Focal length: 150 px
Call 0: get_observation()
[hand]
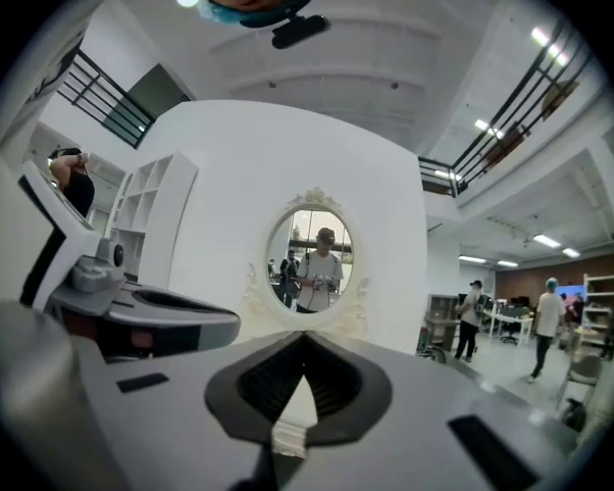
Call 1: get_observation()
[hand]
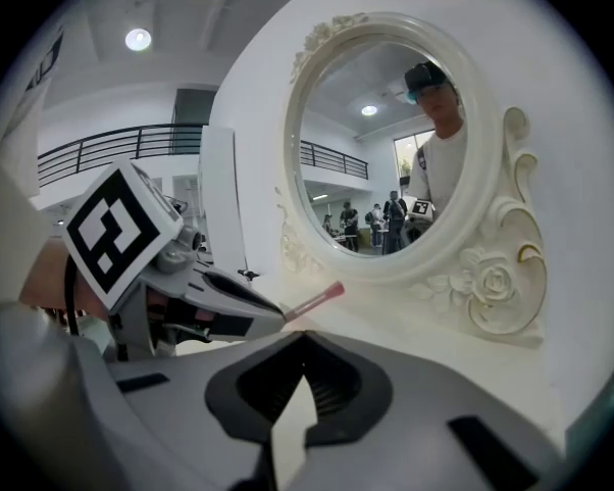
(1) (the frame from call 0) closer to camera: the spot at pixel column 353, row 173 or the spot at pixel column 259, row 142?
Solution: spot at pixel column 353, row 173
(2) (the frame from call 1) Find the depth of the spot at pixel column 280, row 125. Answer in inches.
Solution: 17.4
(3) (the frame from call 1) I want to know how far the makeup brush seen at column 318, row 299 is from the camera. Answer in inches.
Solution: 6.7
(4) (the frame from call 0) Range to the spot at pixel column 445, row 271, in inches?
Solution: 113.9
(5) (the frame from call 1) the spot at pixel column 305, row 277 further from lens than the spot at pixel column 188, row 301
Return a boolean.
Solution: True
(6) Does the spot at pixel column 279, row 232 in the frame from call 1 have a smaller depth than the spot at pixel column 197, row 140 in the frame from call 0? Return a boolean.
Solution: True
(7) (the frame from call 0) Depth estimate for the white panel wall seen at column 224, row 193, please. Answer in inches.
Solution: 38.9
